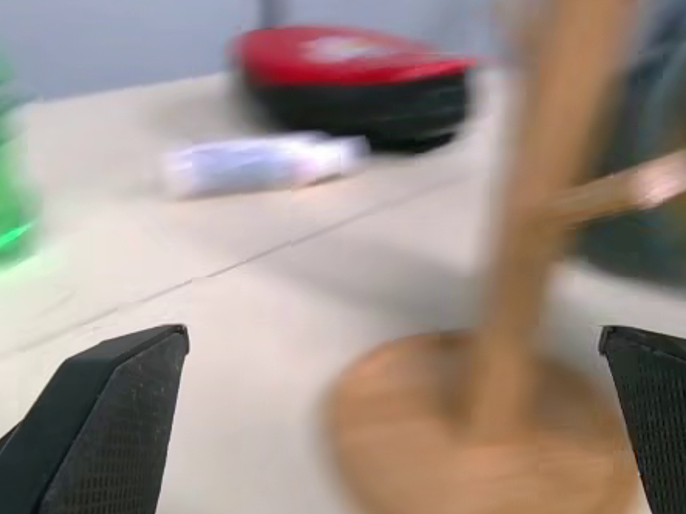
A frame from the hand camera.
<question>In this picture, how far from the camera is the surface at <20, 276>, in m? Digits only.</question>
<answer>0.345</answer>
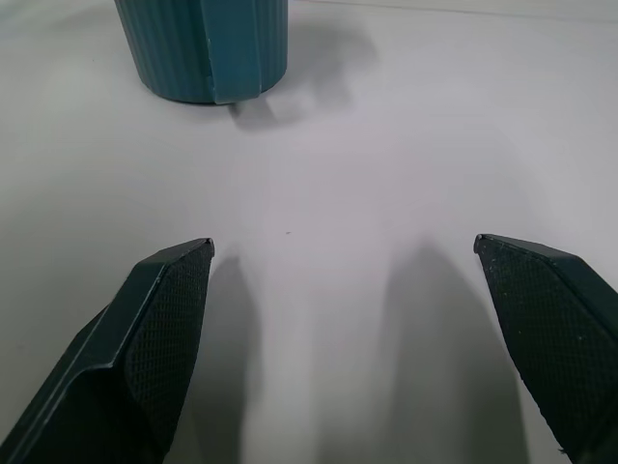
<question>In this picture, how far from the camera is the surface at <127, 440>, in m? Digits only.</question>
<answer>0.061</answer>
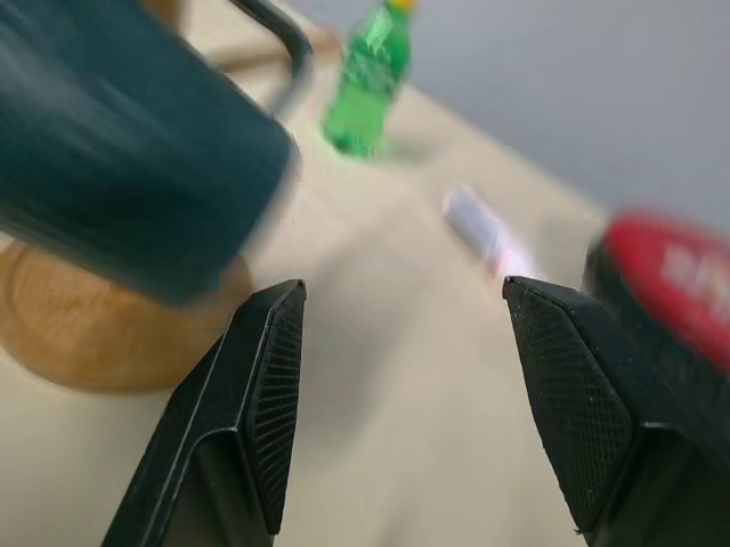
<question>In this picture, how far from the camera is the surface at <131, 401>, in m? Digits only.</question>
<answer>0.209</answer>
